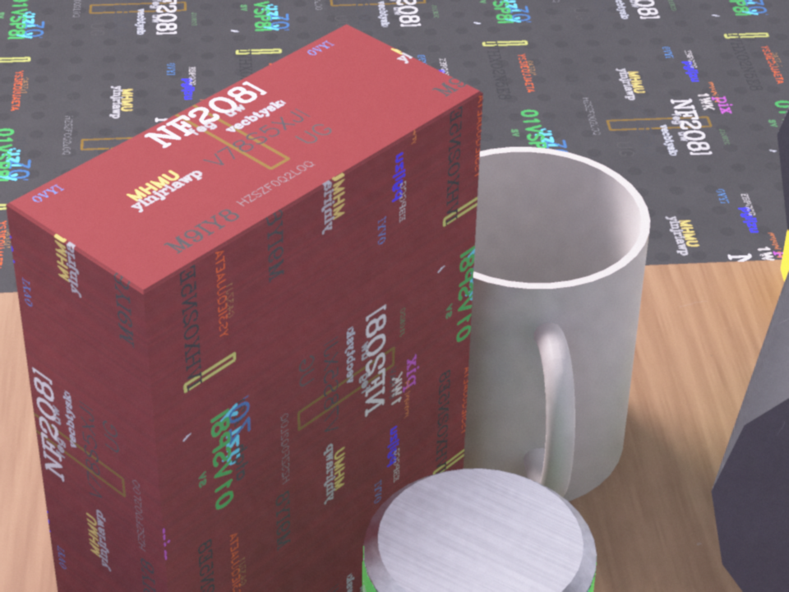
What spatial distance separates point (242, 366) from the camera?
569 mm

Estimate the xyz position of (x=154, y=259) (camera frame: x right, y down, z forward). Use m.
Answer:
(-0.066, -0.010, 0.531)

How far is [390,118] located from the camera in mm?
587

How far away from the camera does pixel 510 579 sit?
0.536 meters

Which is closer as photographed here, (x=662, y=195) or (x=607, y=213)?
(x=607, y=213)

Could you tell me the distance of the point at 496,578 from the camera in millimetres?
536

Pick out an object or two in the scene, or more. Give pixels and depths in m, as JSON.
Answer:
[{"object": "mug", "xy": [553, 323], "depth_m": 0.674}]

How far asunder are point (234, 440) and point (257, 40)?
2.267 metres

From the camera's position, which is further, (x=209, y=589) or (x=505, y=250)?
(x=505, y=250)

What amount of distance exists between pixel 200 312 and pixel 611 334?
0.653ft

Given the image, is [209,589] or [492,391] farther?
[492,391]

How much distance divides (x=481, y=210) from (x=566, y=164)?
0.125ft

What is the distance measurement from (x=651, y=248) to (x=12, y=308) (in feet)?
5.531

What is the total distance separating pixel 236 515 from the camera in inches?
23.69

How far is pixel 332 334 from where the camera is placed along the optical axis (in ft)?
1.958

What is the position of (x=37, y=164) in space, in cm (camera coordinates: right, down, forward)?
(-47.0, -17.2, 255.3)

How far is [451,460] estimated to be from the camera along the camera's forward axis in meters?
0.690

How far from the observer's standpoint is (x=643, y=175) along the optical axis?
8.388 feet
